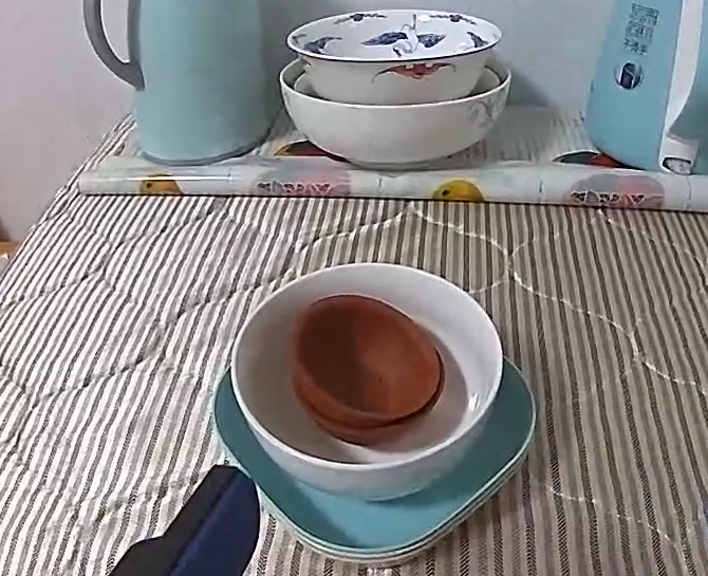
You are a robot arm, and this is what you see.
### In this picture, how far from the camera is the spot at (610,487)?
30.2 centimetres.

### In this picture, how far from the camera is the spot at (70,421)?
36.3 centimetres.

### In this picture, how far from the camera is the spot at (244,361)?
29.0 centimetres.

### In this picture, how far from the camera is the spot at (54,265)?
47.6 centimetres.

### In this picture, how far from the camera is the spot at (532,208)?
48.9 centimetres.

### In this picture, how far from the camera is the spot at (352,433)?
28.0 centimetres.

